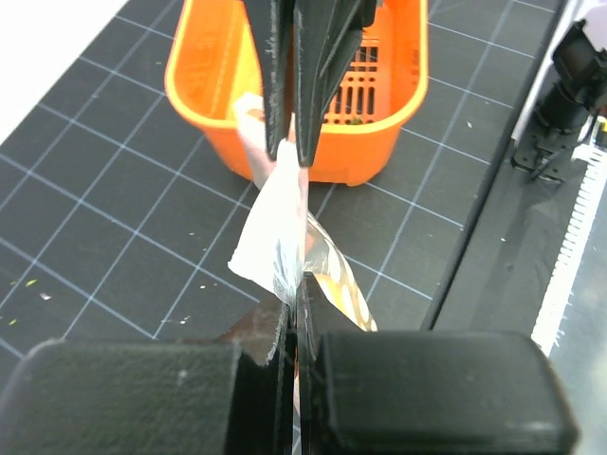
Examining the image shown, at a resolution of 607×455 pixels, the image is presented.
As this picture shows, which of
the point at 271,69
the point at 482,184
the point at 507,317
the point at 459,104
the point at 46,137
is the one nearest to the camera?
the point at 271,69

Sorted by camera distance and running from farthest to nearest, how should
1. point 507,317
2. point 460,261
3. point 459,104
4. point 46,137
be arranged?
point 46,137, point 459,104, point 460,261, point 507,317

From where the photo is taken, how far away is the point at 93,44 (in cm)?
65.4

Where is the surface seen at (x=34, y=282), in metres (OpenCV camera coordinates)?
(-0.372, 0.073, 0.507)

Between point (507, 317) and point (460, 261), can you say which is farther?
point (460, 261)

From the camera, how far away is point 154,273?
50.0 centimetres

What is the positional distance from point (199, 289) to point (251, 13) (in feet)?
1.301

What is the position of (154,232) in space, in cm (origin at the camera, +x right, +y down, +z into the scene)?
(-21.0, 0.4, 52.0)

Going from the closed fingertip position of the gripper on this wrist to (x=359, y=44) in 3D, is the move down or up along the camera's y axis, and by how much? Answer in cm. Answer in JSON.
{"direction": "up", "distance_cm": 11.2}

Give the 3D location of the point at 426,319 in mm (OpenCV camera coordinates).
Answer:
(149, 110, 454)

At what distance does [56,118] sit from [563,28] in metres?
0.830

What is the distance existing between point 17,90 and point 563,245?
84.6 cm

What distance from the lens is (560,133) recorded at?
508 mm

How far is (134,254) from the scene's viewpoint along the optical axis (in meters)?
0.511

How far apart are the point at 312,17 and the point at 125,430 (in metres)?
0.150

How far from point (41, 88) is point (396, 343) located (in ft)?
2.576

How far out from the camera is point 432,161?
1.725ft

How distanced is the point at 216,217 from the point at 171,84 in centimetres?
19.0

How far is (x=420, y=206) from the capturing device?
1.654 feet

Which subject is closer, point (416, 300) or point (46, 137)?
point (416, 300)

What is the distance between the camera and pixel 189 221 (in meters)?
0.522

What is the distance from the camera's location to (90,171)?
0.563 metres

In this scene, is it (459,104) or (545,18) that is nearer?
(459,104)

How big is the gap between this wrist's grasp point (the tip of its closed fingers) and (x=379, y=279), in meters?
0.343

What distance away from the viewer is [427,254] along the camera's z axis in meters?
0.481

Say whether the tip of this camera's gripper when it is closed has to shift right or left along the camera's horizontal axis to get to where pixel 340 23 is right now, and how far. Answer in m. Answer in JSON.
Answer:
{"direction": "right", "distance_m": 0.019}

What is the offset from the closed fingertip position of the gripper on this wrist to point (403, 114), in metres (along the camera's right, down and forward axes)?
(0.098, -0.129, 0.205)
